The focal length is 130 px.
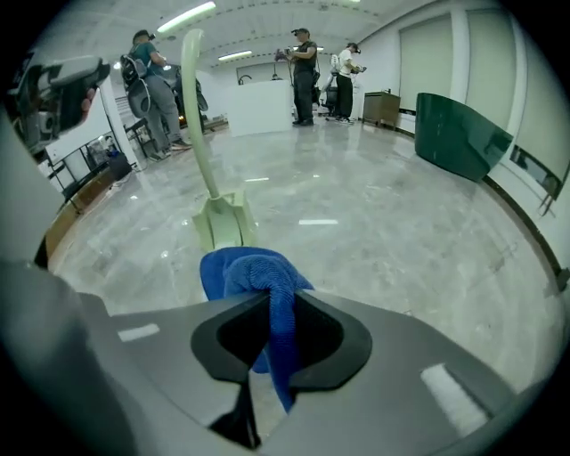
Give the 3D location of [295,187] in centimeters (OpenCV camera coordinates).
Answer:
(3.4, -11.8, 43.8)

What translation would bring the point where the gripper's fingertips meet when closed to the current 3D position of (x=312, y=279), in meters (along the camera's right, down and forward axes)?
(0.054, 0.045, 0.114)

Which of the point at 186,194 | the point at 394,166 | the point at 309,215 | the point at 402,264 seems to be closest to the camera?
the point at 402,264

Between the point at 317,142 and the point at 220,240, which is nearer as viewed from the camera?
the point at 220,240

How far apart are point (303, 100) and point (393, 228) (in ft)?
7.044

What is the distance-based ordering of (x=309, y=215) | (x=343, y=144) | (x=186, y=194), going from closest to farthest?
(x=309, y=215), (x=186, y=194), (x=343, y=144)

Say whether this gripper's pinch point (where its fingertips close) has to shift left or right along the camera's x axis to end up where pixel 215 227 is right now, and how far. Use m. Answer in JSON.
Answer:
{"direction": "left", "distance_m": 0.115}

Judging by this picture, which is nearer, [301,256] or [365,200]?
[301,256]

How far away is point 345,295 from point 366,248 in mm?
111

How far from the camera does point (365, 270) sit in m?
0.220

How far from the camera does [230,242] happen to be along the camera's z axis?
0.234 metres

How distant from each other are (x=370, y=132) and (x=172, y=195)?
217.7 cm

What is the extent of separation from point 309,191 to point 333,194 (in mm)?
75

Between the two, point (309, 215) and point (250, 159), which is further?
point (250, 159)

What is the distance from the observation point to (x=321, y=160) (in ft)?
1.978

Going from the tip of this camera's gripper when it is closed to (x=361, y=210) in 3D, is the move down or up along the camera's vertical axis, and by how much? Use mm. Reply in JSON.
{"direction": "up", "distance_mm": 86}

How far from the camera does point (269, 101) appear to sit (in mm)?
1152

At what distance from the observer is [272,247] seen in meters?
0.276

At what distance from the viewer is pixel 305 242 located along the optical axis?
27.7 centimetres

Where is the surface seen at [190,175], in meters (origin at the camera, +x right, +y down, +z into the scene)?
(-0.533, -0.269, 0.643)

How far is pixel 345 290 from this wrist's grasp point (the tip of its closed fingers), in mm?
154

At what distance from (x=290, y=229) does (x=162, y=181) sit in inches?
36.14

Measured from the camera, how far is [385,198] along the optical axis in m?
0.370

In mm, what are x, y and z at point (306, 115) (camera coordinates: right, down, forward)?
(321, -1591, 1670)

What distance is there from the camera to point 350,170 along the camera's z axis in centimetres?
51.5

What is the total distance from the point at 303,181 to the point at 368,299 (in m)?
0.398

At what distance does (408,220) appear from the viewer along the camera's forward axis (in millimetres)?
295
